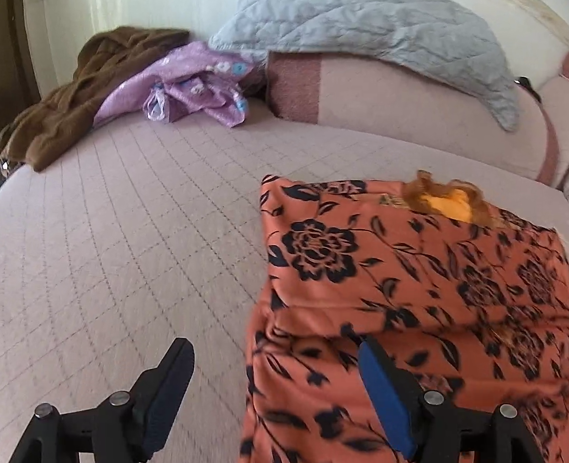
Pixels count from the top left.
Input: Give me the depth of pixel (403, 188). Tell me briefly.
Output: Along the camera's viewing axis, pixel (403, 188) is 32.8 cm out.
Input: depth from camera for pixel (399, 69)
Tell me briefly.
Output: The range from the camera to pixel (399, 69) is 42.9 cm.
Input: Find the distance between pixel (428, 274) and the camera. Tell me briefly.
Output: Pixel (428, 274) lies at roughly 23.0 cm from the camera.
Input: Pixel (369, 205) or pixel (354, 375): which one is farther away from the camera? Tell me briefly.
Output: In this photo, of pixel (369, 205) and pixel (354, 375), the more distant one is pixel (369, 205).
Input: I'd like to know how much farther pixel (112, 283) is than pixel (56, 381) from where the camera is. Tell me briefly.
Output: Relative to the camera, pixel (112, 283) is deeper than pixel (56, 381) by 6.9 cm.
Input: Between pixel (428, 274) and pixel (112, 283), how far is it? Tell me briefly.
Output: Pixel (112, 283) and pixel (428, 274) are 28.1 cm apart.
